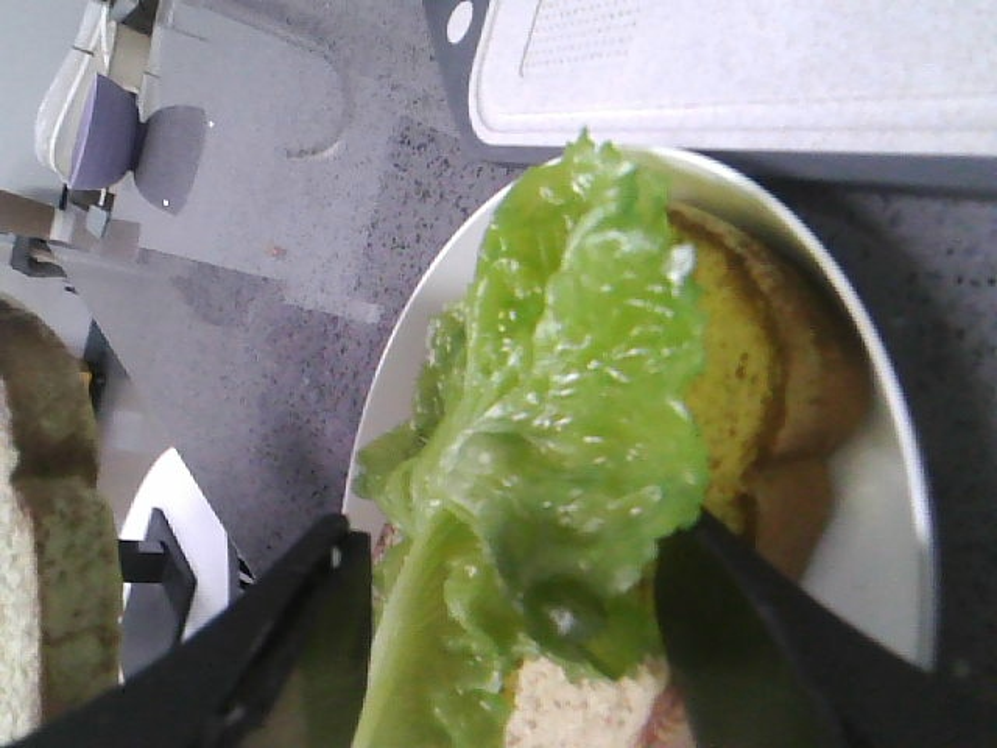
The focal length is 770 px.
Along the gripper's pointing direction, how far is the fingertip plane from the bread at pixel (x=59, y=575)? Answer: ~0.03 meters
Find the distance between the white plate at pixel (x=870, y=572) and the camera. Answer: ~0.13 meters
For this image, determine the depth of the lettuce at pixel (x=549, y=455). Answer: ~0.11 meters
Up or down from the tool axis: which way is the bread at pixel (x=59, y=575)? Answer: down
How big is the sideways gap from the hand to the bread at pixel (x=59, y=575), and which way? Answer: left by 0.09 meters
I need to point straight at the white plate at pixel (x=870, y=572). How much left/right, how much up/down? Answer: right by 0.06 meters, down by 0.01 meters
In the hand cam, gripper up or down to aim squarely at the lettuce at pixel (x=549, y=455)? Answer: up
